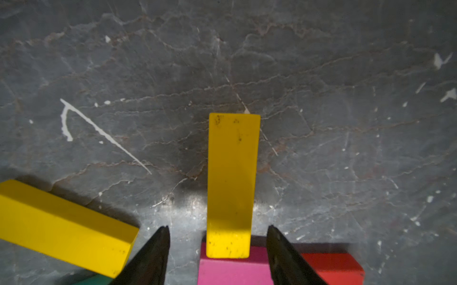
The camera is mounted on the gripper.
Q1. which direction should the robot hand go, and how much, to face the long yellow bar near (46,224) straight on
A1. Approximately 11.1 centimetres to the left and 0.0 centimetres up.

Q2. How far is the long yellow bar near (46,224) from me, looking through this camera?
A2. 10.0 centimetres.

